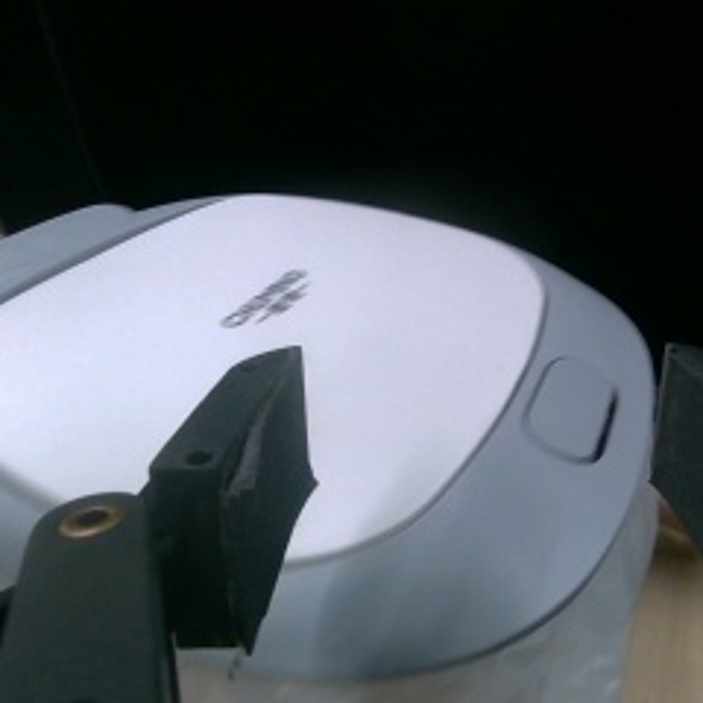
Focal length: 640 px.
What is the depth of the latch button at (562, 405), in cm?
17.0
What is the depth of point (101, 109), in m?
1.432
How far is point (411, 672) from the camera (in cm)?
12.1
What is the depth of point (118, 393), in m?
0.165
